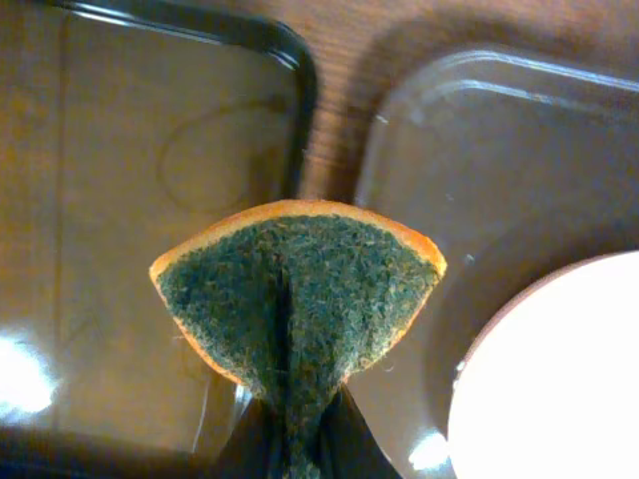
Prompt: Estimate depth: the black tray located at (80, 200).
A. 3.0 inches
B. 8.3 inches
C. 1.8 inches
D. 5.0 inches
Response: B

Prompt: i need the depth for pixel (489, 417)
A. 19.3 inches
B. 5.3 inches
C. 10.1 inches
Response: C

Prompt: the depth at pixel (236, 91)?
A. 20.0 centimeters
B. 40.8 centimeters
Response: A

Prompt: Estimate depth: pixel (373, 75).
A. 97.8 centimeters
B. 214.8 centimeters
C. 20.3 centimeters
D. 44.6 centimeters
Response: C

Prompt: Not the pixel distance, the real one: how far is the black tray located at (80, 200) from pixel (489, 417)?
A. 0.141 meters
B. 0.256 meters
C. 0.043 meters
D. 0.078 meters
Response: B

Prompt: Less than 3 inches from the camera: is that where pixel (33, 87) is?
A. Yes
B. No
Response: B

